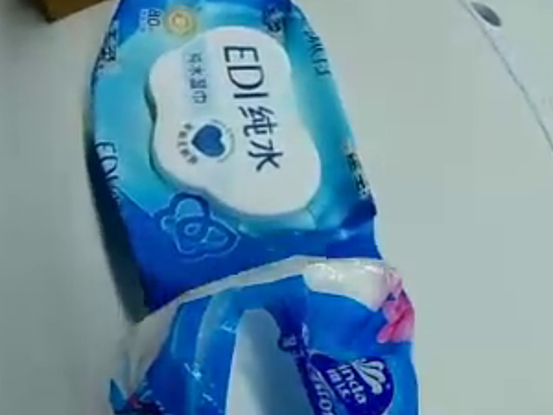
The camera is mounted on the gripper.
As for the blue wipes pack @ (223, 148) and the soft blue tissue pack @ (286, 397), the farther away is the blue wipes pack.
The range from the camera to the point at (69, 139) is 0.189m.
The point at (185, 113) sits 0.169m from the camera.
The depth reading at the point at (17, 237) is 0.163m.
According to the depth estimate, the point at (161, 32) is 0.186m from the camera.
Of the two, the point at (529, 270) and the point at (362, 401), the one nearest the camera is the point at (362, 401).
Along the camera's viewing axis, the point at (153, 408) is 0.080m out.
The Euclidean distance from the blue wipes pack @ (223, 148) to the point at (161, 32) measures 0.081m.
